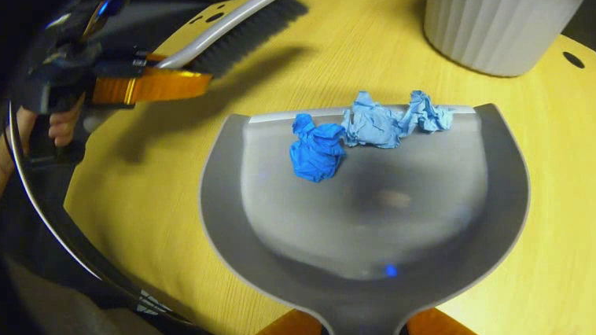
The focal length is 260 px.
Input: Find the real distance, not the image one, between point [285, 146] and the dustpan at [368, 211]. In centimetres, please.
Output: 8.0
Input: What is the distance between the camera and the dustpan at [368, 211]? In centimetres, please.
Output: 15.5
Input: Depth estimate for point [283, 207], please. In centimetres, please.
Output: 17.0
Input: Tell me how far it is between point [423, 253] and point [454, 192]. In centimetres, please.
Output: 5.1
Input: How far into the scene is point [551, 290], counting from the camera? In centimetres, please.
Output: 10.9
